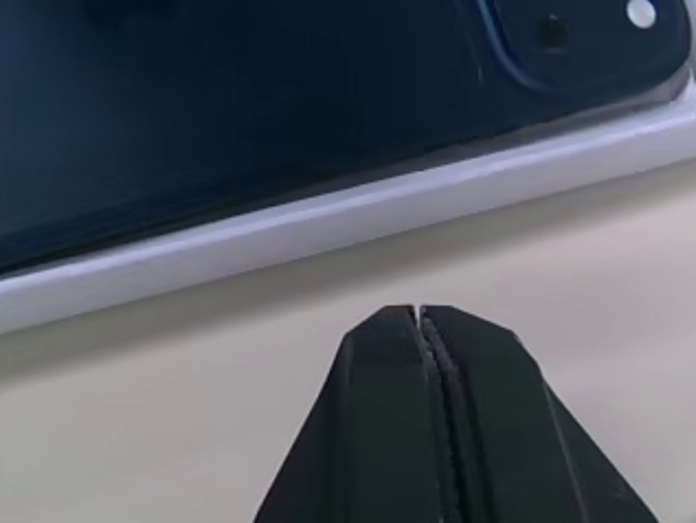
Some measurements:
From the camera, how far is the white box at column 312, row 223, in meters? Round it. 0.15 m or so.
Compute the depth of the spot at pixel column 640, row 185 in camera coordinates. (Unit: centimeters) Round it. About 19 cm.
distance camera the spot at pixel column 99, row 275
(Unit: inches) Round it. Somewhere near 6 in.
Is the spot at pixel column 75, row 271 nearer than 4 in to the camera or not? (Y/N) N
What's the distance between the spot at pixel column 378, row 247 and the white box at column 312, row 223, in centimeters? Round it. I get 2 cm.
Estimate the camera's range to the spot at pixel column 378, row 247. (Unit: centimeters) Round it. Roughly 17 cm from the viewpoint.
